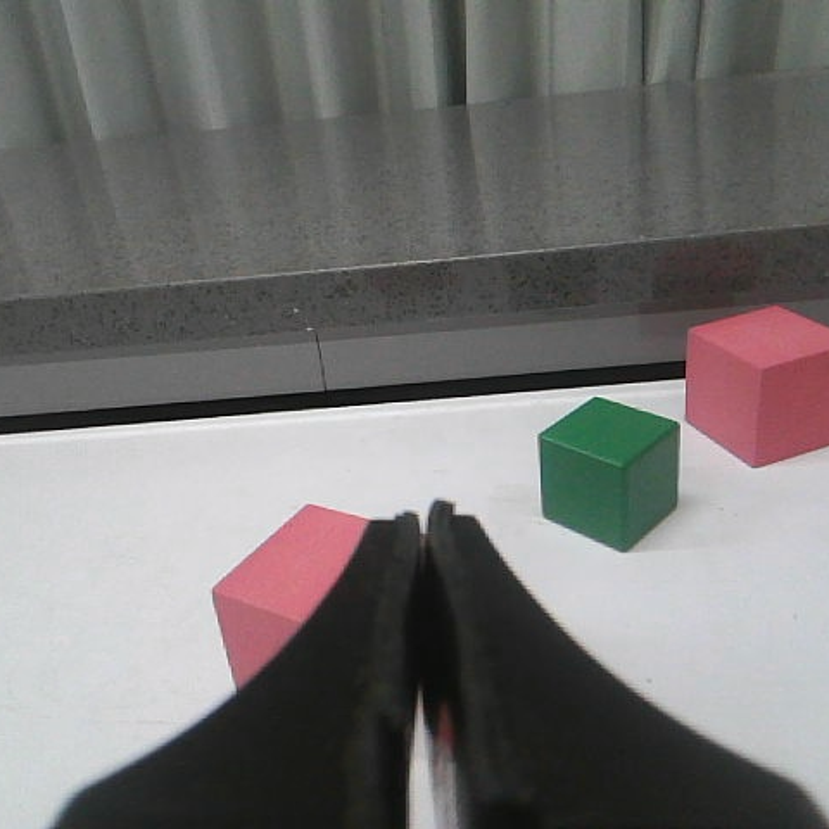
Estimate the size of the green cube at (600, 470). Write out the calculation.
Actual size ~ 7.0 cm
Endpoints: (540, 452), (675, 493)
Size in the image = sqrt((675 - 540)**2 + (493 - 452)**2) = 141 px
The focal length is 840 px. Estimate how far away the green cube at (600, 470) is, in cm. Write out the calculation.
Distance = focal length * actual size / size in the image = 840 * 7.0 / 141 = 41.7 cm
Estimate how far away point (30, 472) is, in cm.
53.0
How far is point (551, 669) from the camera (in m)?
0.078
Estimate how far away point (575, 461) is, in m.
0.400
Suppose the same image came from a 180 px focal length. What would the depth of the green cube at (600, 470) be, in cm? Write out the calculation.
Distance = focal length * actual size / size in the image = 180 * 7.0 / 141 = 8.9 cm
